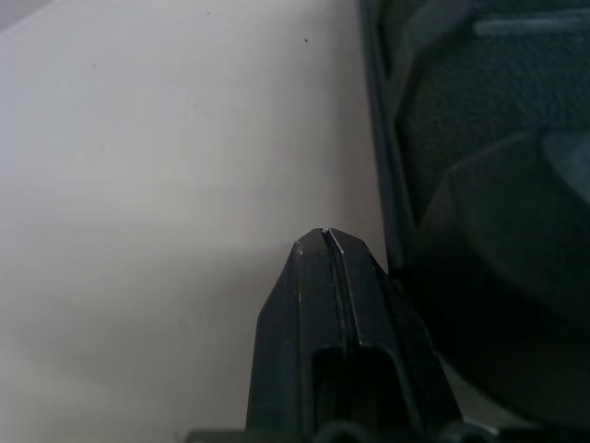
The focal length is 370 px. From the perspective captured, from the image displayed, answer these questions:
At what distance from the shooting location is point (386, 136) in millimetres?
104

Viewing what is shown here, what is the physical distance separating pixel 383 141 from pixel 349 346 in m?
0.07

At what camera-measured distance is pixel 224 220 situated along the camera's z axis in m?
0.12

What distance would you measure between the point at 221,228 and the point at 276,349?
0.197 ft

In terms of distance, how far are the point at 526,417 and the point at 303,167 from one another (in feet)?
0.29

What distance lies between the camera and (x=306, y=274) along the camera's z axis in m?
0.07

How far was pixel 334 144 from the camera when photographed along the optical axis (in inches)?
5.04

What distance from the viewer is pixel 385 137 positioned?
4.09 inches

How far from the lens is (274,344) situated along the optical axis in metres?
0.06

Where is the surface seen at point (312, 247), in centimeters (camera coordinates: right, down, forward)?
(0.4, 0.5, 7.7)

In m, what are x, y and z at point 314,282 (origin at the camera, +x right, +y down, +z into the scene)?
(0.004, 0.011, 0.067)

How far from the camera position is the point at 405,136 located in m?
0.09

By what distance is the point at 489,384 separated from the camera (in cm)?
7.1

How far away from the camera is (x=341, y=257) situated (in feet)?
0.24

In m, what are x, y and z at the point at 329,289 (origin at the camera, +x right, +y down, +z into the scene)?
(0.006, 0.012, 0.066)

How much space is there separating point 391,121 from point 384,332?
0.215 ft

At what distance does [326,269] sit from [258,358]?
0.069 feet

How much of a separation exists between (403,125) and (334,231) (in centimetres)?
3.7
